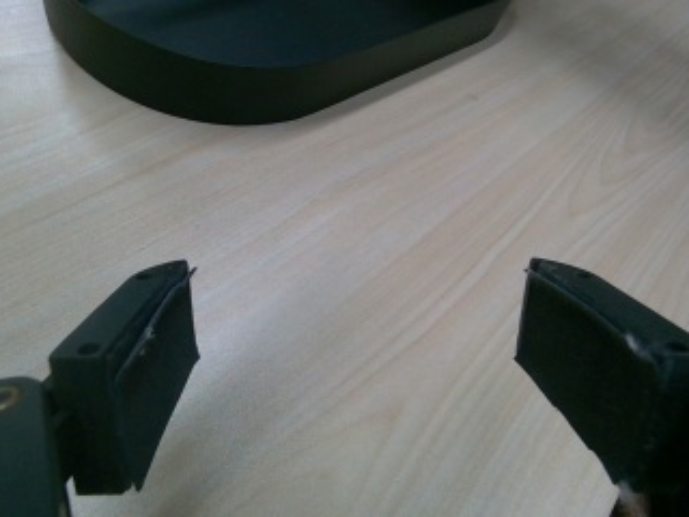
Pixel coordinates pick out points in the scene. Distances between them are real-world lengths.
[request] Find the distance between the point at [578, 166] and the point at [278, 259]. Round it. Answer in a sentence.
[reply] I'd say 18 cm.
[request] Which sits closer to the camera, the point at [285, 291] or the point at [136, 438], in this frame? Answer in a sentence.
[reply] The point at [136, 438] is closer to the camera.
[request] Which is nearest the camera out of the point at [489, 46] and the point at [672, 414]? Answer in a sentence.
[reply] The point at [672, 414] is closer to the camera.
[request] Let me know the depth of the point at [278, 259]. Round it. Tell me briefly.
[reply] Approximately 17 cm.
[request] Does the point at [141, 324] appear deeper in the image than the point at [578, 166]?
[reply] no
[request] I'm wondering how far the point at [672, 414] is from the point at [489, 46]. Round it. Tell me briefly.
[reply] Around 28 cm.
